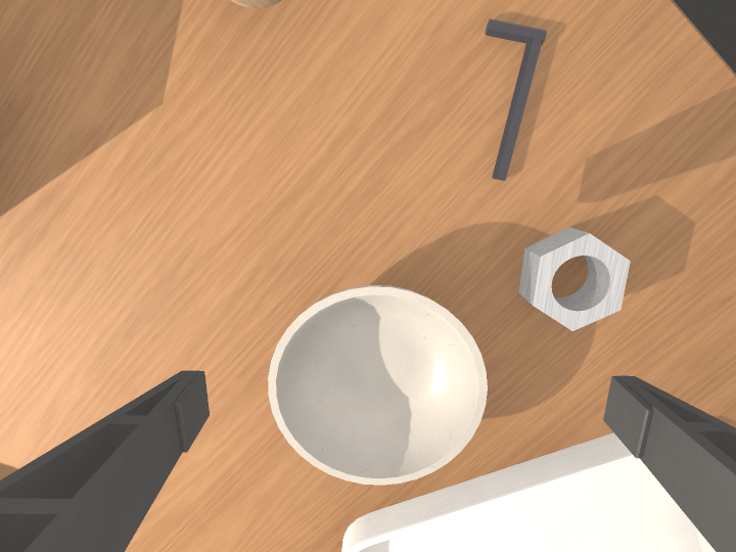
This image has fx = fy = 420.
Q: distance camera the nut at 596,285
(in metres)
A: 0.16 m
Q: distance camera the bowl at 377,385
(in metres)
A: 0.18 m
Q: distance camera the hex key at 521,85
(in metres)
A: 0.15 m
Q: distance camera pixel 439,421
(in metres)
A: 0.17 m
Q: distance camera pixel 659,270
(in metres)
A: 0.17 m
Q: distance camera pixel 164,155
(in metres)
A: 0.16 m
